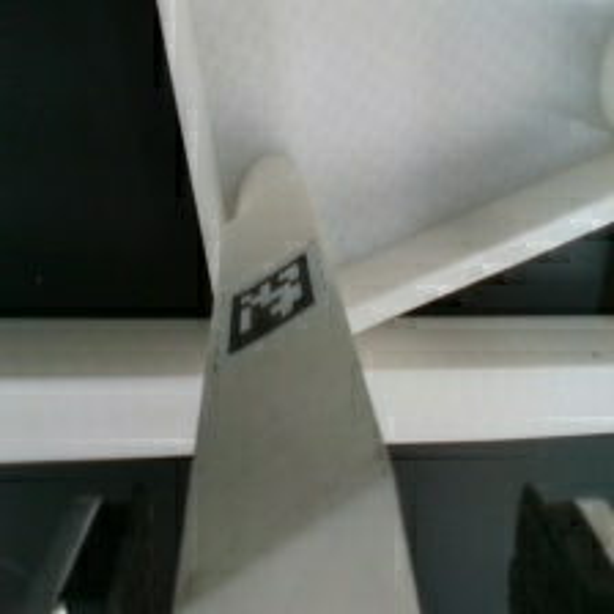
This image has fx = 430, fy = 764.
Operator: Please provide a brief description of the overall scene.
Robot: A pale, tapered piece extends from the bottom of the view towards a white panel with raised edges. A white bar runs horizontally behind it, and the surrounding areas are dark. Parts of what appear to be gripper fingers are visible in the lower corners.
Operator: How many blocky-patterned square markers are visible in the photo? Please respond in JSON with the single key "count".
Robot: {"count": 1}
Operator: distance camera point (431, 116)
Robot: 184 mm
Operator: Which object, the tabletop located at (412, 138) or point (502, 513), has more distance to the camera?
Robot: point (502, 513)
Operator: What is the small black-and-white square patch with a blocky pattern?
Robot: It is a printed fiducial marker.
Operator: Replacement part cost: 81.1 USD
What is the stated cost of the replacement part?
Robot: 81.1 USD
